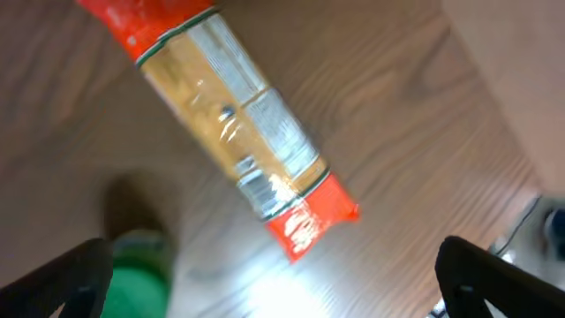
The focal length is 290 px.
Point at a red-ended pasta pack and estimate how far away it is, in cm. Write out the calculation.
Pixel: (229, 124)
Endpoints: (190, 131), (261, 72)
Size in the image = √((261 - 190)² + (131 - 72)²) = 92 px
Real size ≈ 8.4 cm
Depth = focal length × real size / size in the image = 290 × 8.4 / 92 = 26.5 cm
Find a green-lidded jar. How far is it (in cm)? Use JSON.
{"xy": [137, 283], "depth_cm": 19.9}
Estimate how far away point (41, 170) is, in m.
0.250
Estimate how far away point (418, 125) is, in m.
0.338
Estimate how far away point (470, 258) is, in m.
0.079
